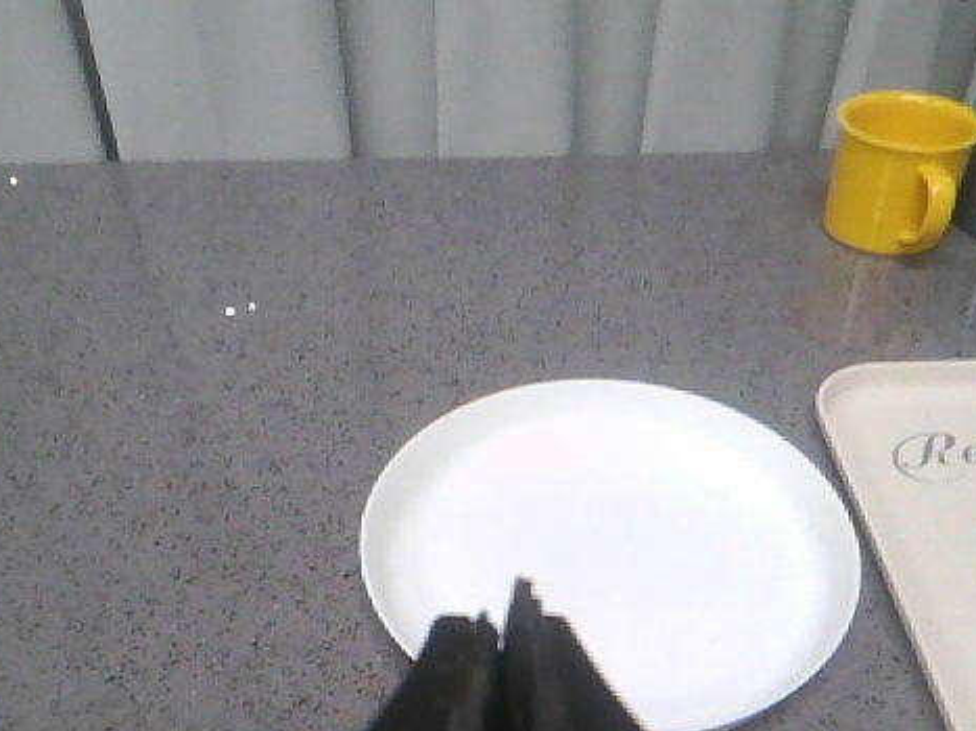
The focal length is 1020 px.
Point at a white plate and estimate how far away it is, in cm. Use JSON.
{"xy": [663, 521], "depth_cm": 41.9}
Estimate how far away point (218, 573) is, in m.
0.40
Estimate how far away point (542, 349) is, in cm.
51.4
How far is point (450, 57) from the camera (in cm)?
64.1
